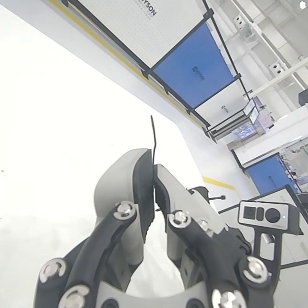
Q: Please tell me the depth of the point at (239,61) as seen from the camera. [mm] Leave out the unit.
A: 4207
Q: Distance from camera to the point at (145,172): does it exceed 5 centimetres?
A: Yes
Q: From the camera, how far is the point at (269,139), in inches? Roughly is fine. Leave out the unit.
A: 135
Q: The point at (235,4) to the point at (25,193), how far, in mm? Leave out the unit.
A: 5345
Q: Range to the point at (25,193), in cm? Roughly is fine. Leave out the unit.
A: 21
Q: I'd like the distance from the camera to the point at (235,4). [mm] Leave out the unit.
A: 4174
